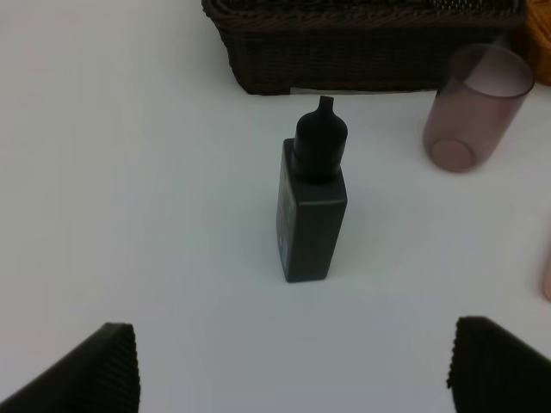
point <205, 40> camera depth (cm):
59.9
3D dist point <337, 204> to point <168, 118> (cm):
25.3
point <337, 204> z-depth (cm):
33.2
depth at point <351, 93> (cm):
55.4
point <188, 113> distance from lens (cm):
52.4
farther from camera (point <337, 222> vs point <476, 305>):
point <476, 305>
point <476, 305> → point <351, 93> length (cm):
25.7
